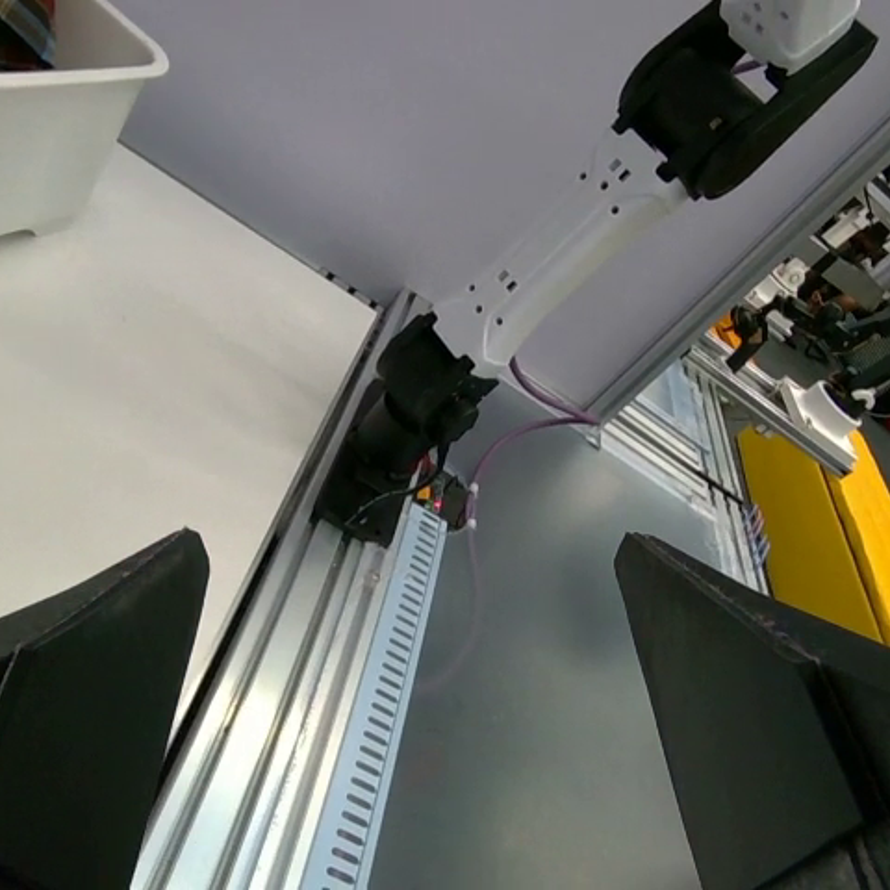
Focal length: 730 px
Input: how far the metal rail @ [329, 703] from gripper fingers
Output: approx. 14.6 inches
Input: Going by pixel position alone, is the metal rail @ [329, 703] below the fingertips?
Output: yes
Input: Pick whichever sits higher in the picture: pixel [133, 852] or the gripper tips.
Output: the gripper tips
